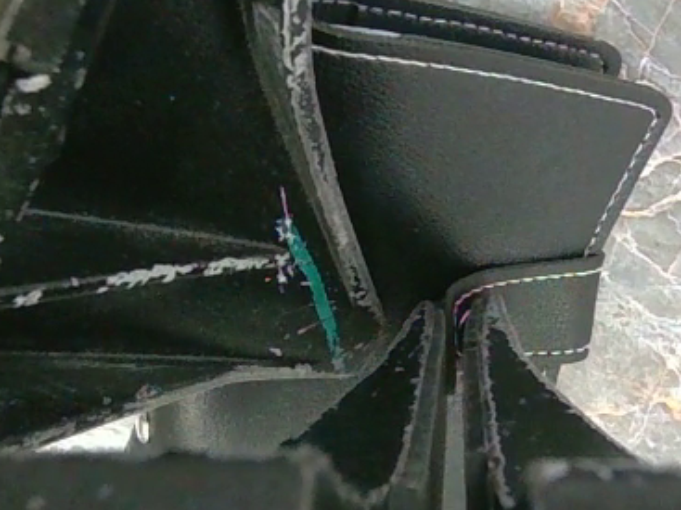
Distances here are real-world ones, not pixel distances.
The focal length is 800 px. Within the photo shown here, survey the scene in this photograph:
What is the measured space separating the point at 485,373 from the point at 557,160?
1.95 inches

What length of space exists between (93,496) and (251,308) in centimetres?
8.9

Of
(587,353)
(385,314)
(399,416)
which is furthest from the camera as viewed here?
(587,353)

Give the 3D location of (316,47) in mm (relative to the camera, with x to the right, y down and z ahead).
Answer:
(-3, -29, 114)

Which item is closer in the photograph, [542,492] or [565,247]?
[542,492]

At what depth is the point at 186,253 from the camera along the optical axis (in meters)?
0.107

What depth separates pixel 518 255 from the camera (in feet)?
0.478

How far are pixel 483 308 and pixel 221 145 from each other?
0.055m

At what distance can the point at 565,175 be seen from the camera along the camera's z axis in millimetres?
137

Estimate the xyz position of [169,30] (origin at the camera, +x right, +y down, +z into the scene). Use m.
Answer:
(-0.018, -0.024, 0.087)

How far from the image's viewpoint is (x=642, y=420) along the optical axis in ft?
0.580

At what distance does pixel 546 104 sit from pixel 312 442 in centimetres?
7.1

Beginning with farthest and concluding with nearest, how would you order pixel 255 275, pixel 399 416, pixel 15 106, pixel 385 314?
pixel 385 314 → pixel 255 275 → pixel 399 416 → pixel 15 106

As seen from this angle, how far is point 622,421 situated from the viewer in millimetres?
177

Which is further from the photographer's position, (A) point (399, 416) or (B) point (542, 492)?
(A) point (399, 416)

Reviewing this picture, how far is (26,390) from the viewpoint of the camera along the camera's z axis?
104 mm

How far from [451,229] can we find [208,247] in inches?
1.85

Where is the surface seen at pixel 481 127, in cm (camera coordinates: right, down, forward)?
(2.3, -2.1, 12.7)

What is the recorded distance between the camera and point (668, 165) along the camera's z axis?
162 millimetres

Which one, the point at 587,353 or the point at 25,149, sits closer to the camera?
the point at 25,149

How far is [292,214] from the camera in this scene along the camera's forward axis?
116 mm

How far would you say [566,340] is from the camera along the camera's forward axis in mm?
159

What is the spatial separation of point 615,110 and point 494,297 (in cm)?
3.9
